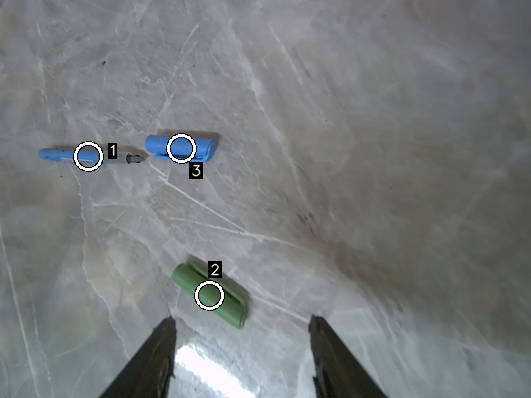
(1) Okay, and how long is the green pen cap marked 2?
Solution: Approximately 2.3 in
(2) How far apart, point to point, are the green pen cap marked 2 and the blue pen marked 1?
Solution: Approximately 6.1 in
